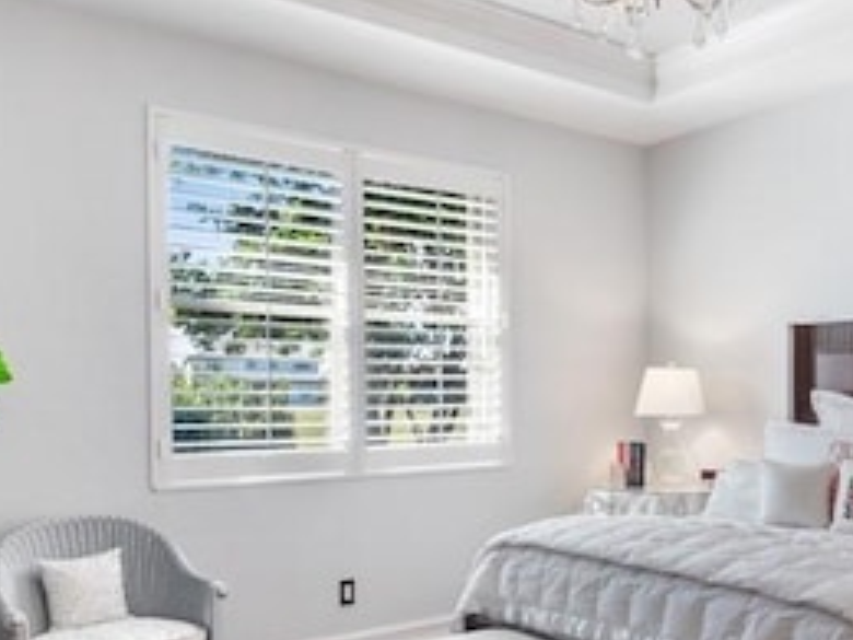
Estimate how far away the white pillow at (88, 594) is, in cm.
333.6
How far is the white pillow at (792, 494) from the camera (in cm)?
362.1
